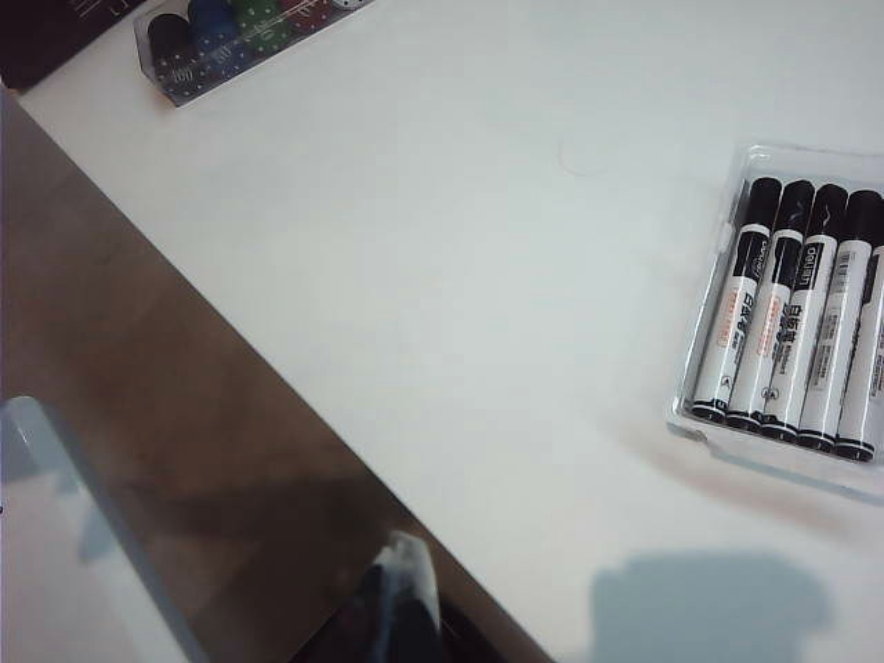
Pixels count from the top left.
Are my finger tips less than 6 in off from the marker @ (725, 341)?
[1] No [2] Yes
[1] No
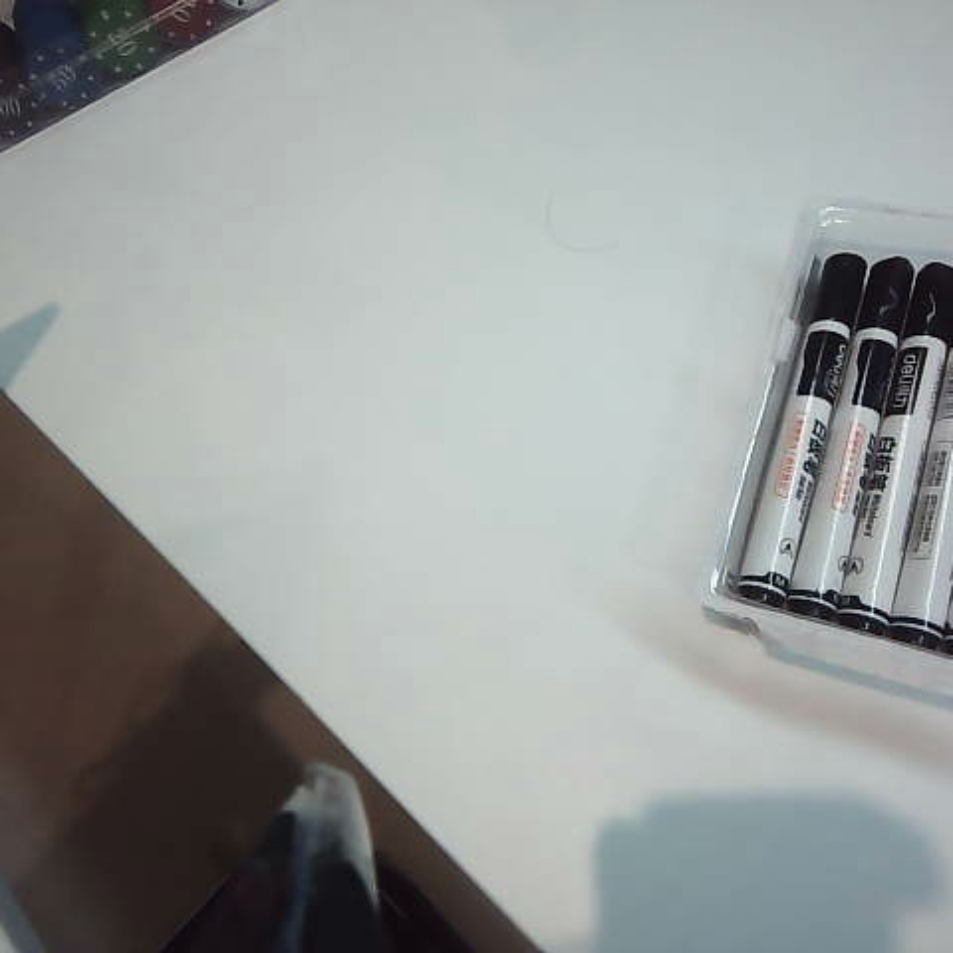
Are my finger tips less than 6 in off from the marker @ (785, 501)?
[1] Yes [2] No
[2] No
